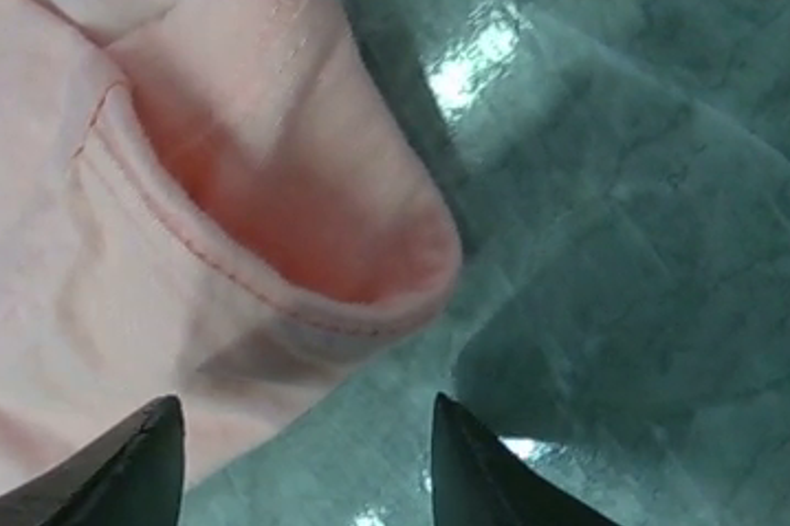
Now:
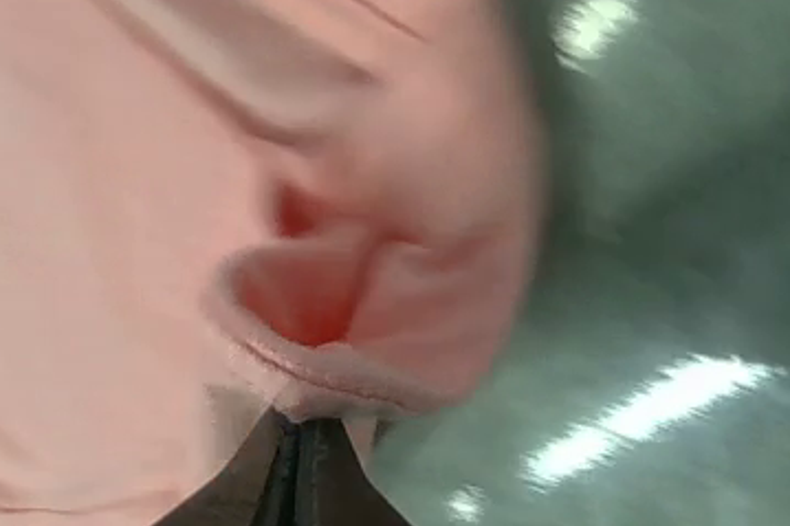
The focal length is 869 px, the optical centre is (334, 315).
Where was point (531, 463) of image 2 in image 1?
out of view
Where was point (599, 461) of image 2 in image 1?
out of view
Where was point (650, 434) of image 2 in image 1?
out of view
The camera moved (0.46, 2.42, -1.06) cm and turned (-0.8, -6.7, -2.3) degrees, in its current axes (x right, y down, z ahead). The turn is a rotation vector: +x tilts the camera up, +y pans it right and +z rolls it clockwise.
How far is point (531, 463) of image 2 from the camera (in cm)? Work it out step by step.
Same point in image 1: out of view, so can't triangulate
Estimated depth ≈ 17.5 cm
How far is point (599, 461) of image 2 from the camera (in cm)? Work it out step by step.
Same point in image 1: out of view, so can't triangulate
Estimated depth ≈ 16.5 cm
